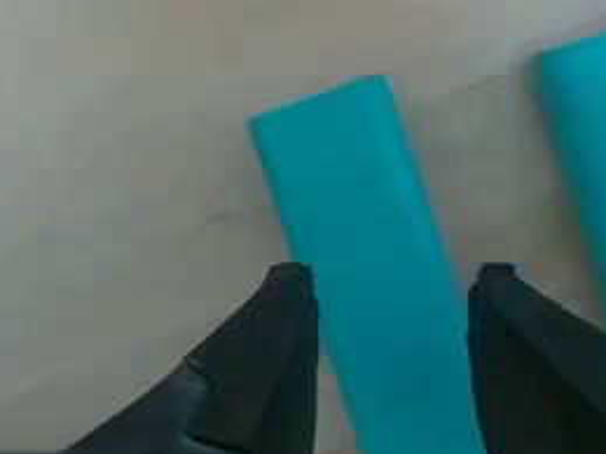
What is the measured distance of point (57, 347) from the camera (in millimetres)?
151

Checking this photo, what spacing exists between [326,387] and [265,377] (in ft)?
0.244

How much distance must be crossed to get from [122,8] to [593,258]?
95 millimetres

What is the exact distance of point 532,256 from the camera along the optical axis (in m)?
0.136

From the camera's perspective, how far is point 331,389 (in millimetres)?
145

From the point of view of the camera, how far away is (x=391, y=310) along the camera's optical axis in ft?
0.419

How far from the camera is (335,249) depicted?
0.418 ft

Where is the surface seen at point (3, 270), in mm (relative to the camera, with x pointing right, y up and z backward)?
(-58, -8, -150)

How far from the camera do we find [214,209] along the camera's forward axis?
14.2cm

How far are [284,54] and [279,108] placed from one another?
0.052 ft

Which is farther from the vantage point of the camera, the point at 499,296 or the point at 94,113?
the point at 94,113

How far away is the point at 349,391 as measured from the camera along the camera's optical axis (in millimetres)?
131

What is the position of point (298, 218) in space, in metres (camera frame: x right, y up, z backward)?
(-0.001, 0.002, -0.128)

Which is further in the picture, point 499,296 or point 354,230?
point 354,230

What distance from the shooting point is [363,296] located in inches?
5.04

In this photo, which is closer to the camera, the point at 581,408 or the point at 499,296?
the point at 581,408

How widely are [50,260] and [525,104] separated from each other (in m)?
0.094
